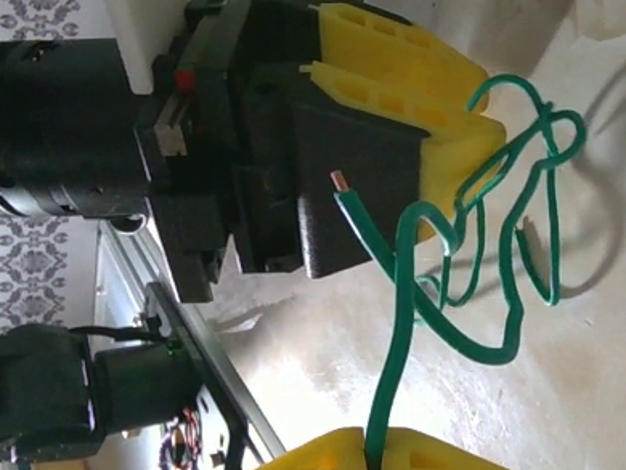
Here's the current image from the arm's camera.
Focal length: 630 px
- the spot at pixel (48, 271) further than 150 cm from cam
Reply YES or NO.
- NO
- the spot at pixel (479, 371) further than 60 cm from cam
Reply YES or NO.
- NO
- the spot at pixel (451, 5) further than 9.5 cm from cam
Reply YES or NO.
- YES
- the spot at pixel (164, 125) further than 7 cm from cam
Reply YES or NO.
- YES
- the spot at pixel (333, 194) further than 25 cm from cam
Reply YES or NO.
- NO
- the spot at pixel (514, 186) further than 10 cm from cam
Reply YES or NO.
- YES
